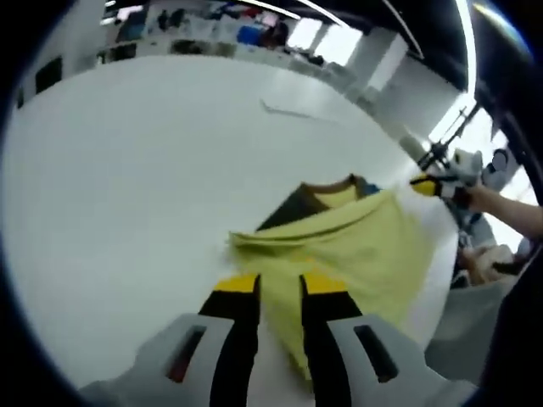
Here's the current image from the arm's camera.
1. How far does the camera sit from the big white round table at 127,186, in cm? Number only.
14.8
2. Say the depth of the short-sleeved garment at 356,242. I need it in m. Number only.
0.220
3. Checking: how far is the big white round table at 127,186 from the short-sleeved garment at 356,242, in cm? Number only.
29.0
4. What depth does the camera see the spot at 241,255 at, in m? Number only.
0.158
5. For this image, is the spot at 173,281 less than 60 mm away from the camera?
no
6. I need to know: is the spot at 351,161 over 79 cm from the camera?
no
